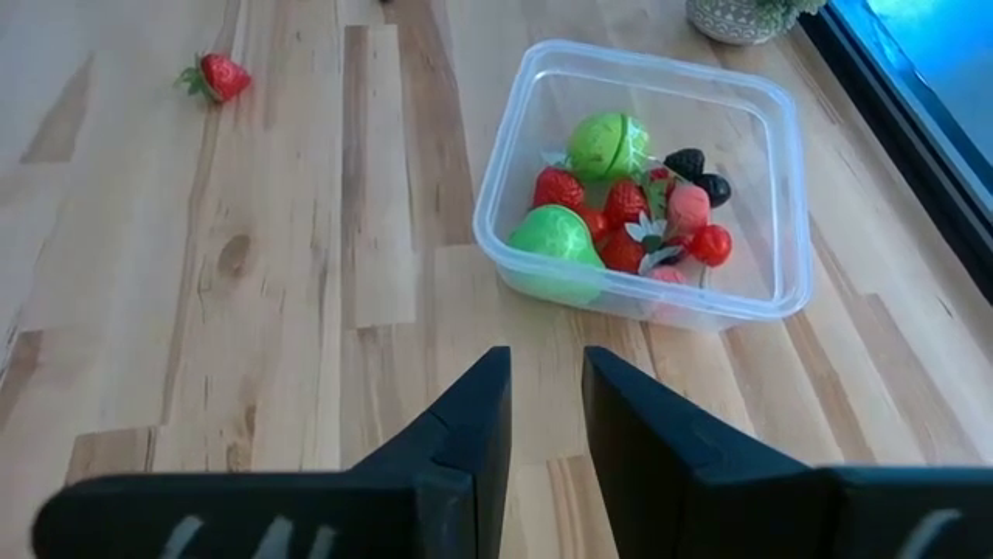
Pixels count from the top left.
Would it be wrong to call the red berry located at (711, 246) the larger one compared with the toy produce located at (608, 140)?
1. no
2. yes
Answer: 2
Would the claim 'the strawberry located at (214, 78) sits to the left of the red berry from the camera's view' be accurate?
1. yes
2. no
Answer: 1
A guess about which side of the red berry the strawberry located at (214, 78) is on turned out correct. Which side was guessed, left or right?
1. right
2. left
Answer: 2
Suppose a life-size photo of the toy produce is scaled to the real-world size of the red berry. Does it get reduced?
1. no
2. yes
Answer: 2
